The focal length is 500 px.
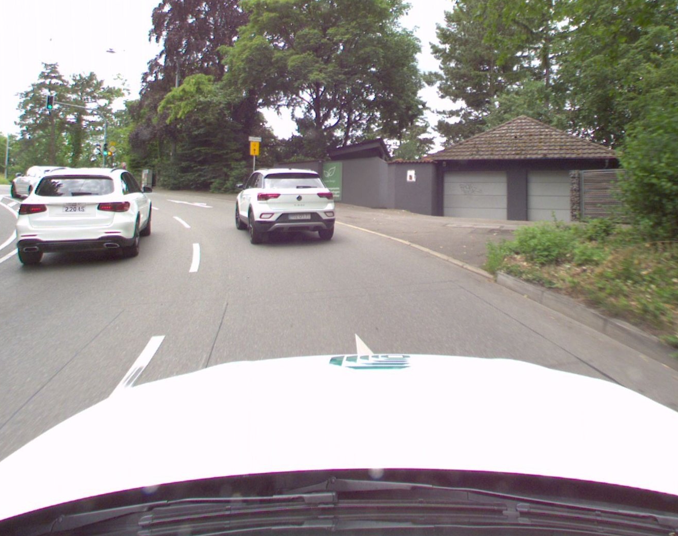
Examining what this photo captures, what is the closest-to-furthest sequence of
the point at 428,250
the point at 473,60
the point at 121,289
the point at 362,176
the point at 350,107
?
1. the point at 121,289
2. the point at 428,250
3. the point at 362,176
4. the point at 350,107
5. the point at 473,60

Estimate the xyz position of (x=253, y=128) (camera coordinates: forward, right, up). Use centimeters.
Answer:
(3731, -661, 1059)

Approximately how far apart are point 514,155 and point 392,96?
9.55 metres

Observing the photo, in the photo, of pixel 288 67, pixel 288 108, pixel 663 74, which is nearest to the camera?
pixel 663 74

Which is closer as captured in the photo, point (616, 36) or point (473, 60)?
point (616, 36)

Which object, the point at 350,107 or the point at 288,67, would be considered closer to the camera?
the point at 288,67

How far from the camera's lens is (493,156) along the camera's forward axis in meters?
18.4

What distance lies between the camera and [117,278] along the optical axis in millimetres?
7698

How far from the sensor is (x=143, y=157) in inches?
1465

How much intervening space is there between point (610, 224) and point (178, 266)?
7300 millimetres

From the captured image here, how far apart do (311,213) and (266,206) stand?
0.88 m

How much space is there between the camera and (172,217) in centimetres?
1603

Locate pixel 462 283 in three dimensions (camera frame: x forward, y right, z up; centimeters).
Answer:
(655, 162, -18)

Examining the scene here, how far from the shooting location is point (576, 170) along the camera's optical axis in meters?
15.2

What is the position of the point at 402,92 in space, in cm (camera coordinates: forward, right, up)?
(2359, 318, 859)

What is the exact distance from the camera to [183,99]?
28.3 metres

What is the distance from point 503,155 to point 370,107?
615 inches

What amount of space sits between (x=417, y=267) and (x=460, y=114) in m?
25.0

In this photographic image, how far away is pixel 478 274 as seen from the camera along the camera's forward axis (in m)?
7.09

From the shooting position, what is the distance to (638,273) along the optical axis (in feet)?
16.9

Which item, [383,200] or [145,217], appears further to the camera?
[383,200]

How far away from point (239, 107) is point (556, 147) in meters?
24.0

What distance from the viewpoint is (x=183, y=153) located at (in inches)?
1260
